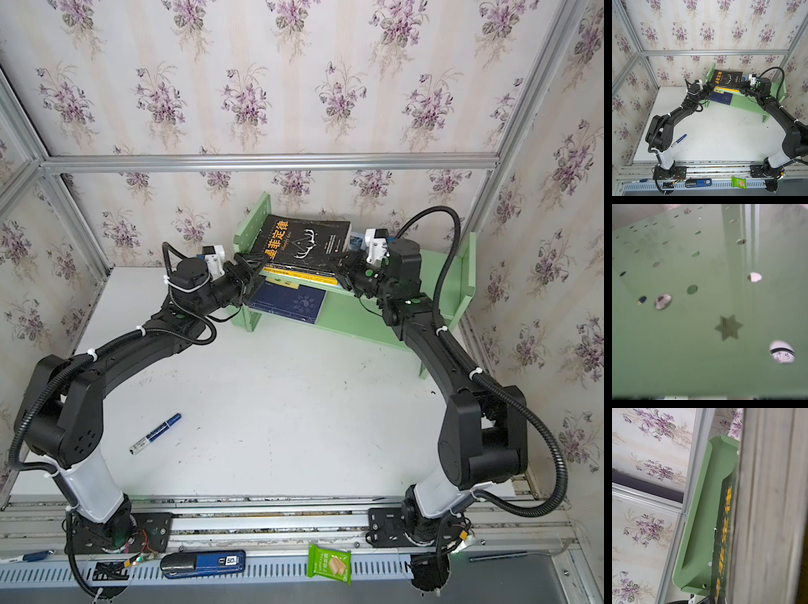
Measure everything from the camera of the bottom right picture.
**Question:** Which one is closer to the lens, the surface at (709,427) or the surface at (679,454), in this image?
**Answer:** the surface at (709,427)

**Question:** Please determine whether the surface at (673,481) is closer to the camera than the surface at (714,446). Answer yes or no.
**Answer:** no

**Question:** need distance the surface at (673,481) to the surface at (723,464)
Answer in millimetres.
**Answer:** roughly 567 millimeters

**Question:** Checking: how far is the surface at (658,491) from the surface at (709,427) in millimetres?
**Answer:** roughly 536 millimeters

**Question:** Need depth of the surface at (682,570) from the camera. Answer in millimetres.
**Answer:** roughly 276 millimeters

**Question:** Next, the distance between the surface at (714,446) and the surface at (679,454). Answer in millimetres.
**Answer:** roughly 404 millimeters

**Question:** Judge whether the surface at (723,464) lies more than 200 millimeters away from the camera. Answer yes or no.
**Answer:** yes

